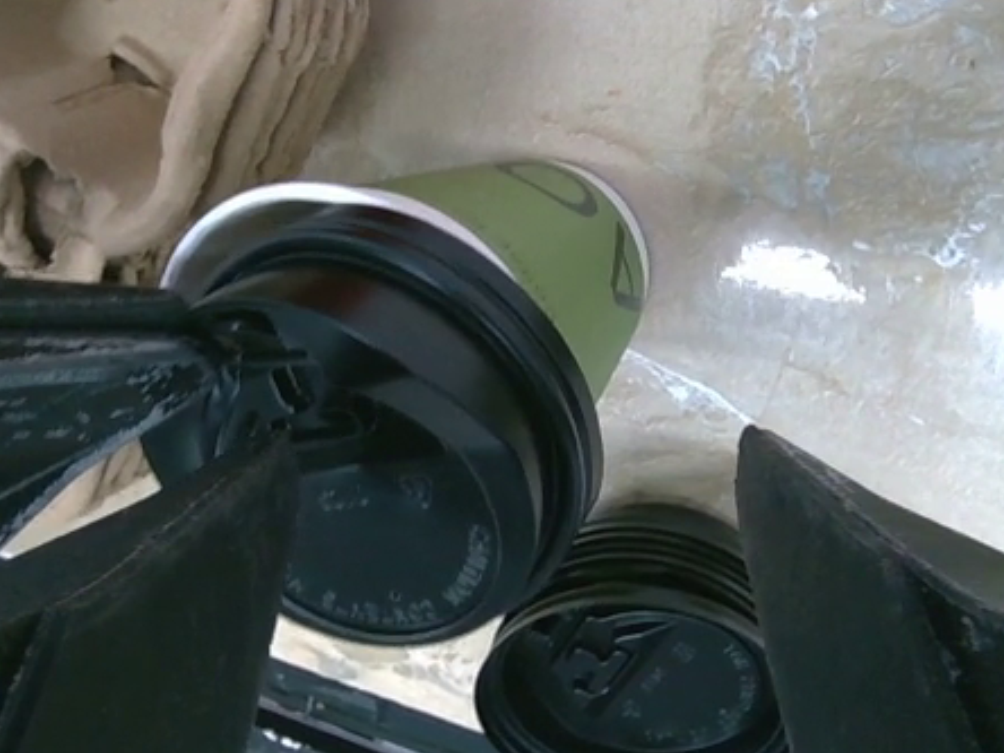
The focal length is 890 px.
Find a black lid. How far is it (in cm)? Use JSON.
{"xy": [446, 428], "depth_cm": 14.0}
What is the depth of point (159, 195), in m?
0.201
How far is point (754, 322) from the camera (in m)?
0.246
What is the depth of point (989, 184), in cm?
21.3
